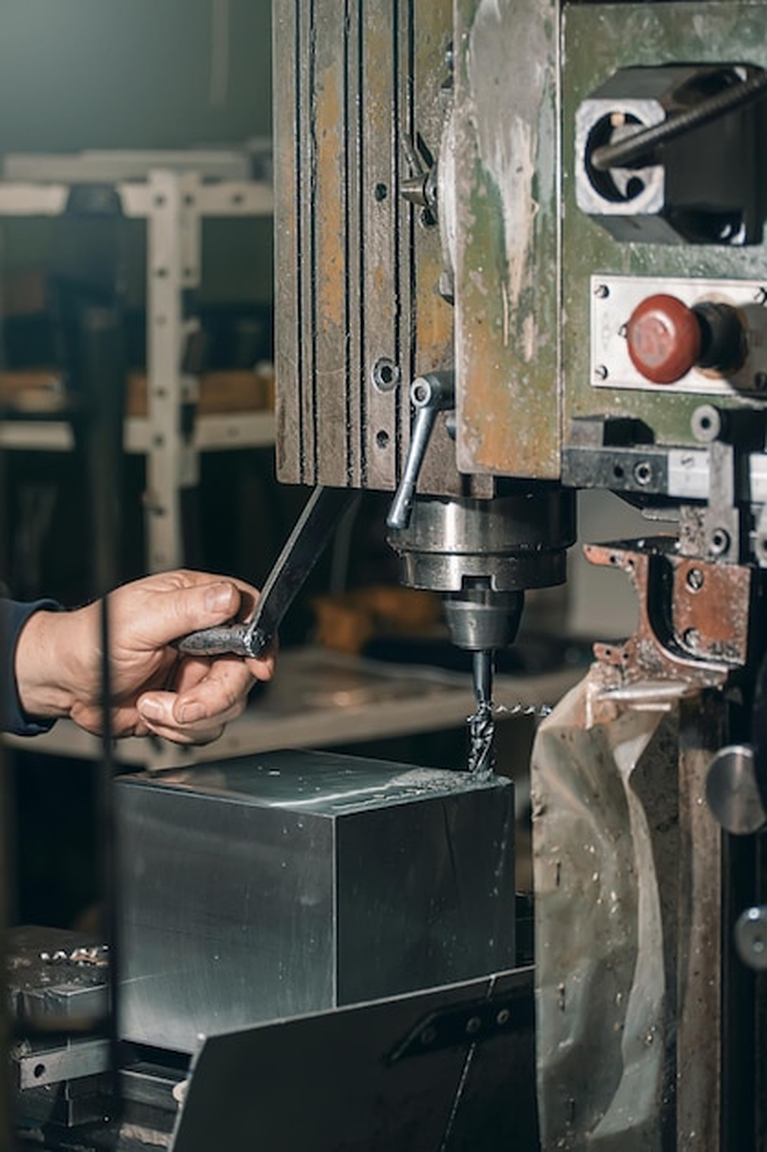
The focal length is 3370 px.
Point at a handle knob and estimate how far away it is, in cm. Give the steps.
Pixel: (420, 438)
Endpoints: (394, 527), (438, 372)
Span in pixels = √((438 - 394)² + (527 - 372)²) = 161 px
Actual span ≈ 9.5 cm
Depth = focal length · actual span / span in pixels = 3370 · 9.5 / 161 = 198.9 cm
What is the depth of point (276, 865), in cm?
204.6
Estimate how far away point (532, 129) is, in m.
1.91
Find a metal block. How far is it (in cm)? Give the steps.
Pixel: (304, 887)
Endpoints: (124, 921), (510, 851)
Span in pixels = √((510 - 124)² + (921 - 851)²) = 392 px
Actual span ≈ 24.2 cm
Depth = focal length · actual span / span in pixels = 3370 · 24.2 / 392 = 208.0 cm
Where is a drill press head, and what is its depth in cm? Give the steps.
Pixel: (486, 558)
Endpoints: (411, 586), (574, 519)
Span in pixels = √((574 - 411)² + (586 - 519)²) = 176 px
Actual span ≈ 10.7 cm
Depth = focal length · actual span / span in pixels = 3370 · 10.7 / 176 = 204.9 cm
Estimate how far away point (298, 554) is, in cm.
213.5
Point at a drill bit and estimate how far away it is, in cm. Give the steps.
Pixel: (482, 716)
Endpoints: (480, 775), (484, 648)
Span in pixels = √((484 - 480)² + (775 - 648)²) = 127 px
Actual span ≈ 8.0 cm
Depth = focal length · actual span / span in pixels = 3370 · 8.0 / 127 = 212.3 cm
